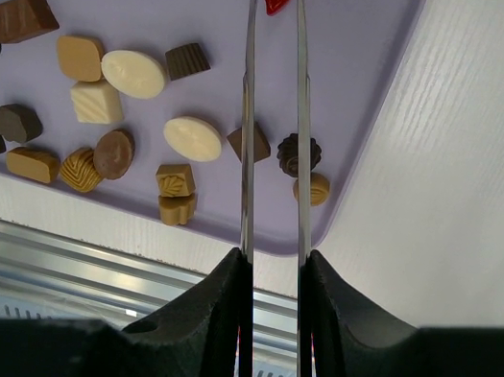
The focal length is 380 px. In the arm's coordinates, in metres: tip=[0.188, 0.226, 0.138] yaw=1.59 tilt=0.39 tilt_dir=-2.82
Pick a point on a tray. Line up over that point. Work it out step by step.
Tray: at (359, 20)
Spot straight below the gripper: (299, 158)
Error right in the picture: about 0.032 m
Error up in the picture: about 0.081 m
Picture right, in the arm's axes = (cos(yaw), sin(yaw)) = (cos(1.59), sin(1.59)) = (-0.019, 1.000)
Picture up, in the arm's axes = (-sin(yaw), cos(yaw)) = (-1.000, -0.019)
Move = error right * picture right + error up * picture up = 0.032 * (-0.019, 1.000) + 0.081 * (-1.000, -0.019) = (-0.082, 0.030) m
Goal = tip + move = (0.188, 0.226) + (-0.082, 0.030) = (0.106, 0.256) m
Distance to move = sqrt((-0.082)^2 + 0.030^2) = 0.087 m
Lined up before moving (within 0.02 m)? 0.087 >= 0.02, so no
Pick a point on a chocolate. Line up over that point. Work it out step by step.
Chocolate: at (15, 121)
Spot straight below the gripper: (299, 158)
Error right in the picture: about -0.190 m
Error up in the picture: about 0.020 m
Picture right, in the arm's axes = (cos(yaw), sin(yaw)) = (cos(1.59), sin(1.59)) = (-0.019, 1.000)
Picture up, in the arm's axes = (-sin(yaw), cos(yaw)) = (-1.000, -0.019)
Move = error right * picture right + error up * picture up = -0.190 * (-0.019, 1.000) + 0.020 * (-1.000, -0.019) = (-0.016, -0.190) m
Goal = tip + move = (0.188, 0.226) + (-0.016, -0.190) = (0.172, 0.036) m
Distance to move = sqrt((-0.016)^2 + (-0.190)^2) = 0.191 m
Lined up before moving (within 0.02 m)? 0.191 >= 0.02, so no
